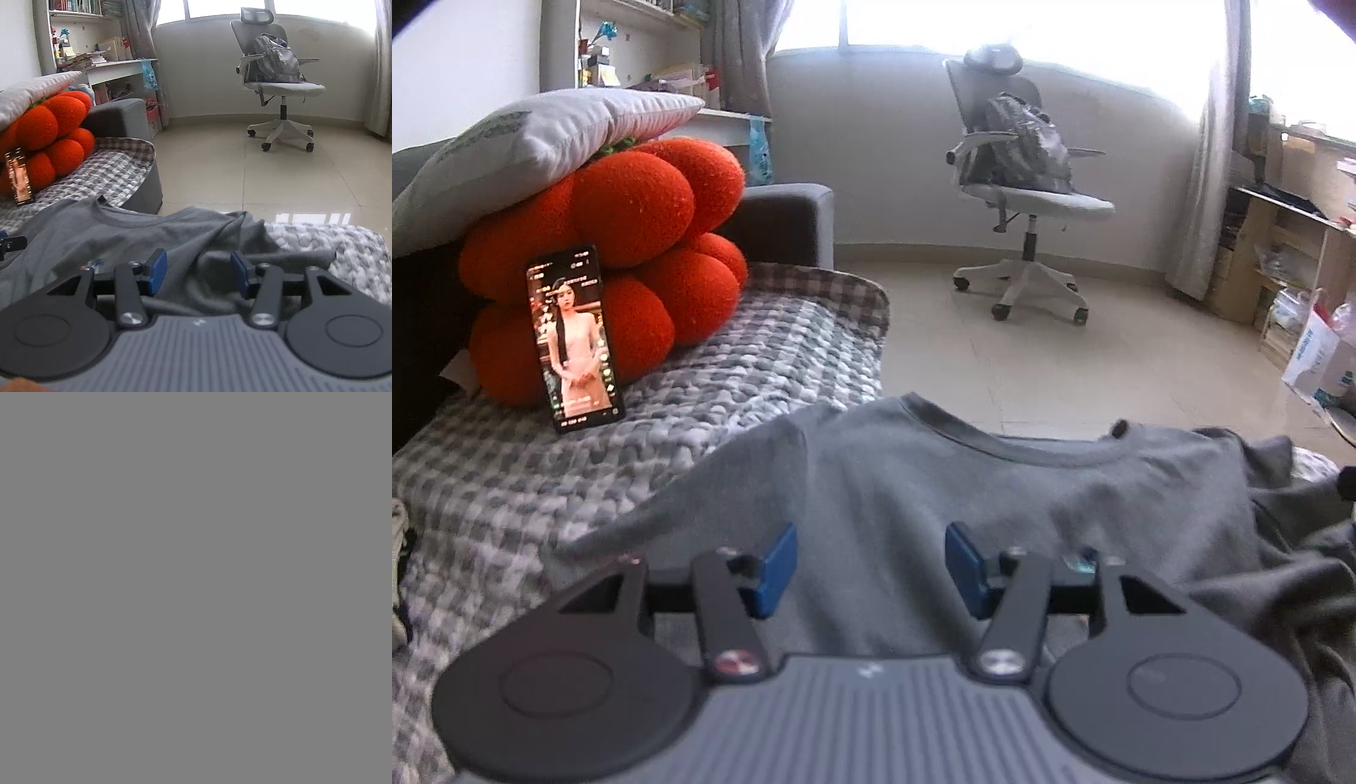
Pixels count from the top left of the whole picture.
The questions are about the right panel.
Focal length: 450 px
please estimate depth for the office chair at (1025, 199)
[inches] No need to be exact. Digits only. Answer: 52
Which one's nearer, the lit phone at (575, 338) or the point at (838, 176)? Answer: lit phone at (575, 338)
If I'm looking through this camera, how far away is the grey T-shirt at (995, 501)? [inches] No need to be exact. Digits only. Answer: 10
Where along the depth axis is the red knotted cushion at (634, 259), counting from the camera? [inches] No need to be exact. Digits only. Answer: 15
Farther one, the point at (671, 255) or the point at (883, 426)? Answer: point at (671, 255)
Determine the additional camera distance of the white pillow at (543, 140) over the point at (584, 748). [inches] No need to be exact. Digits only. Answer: 9
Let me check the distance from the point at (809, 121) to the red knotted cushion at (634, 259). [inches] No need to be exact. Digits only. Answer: 73
